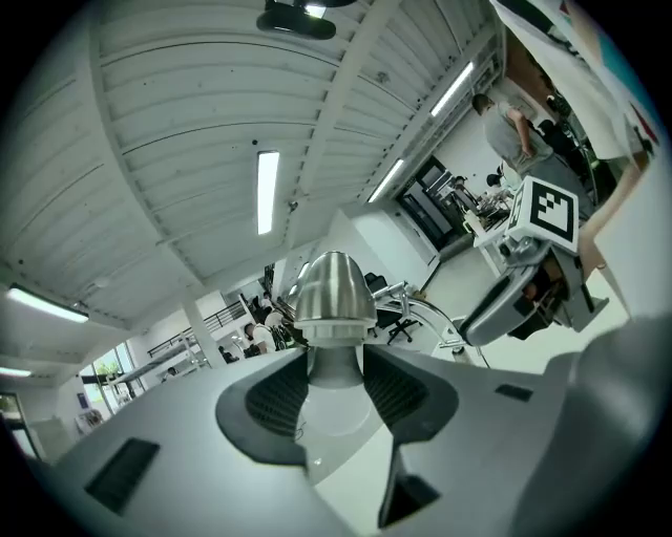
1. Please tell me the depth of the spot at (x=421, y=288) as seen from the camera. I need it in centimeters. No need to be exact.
Roughly 372 centimeters from the viewpoint.
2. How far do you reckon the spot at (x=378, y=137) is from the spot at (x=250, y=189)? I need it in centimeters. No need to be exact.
Straight line: 240 centimeters.
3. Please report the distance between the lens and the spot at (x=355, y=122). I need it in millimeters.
Its depth is about 1809 millimeters.
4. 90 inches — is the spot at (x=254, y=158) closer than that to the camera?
Yes
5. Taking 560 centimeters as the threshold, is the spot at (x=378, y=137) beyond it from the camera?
No
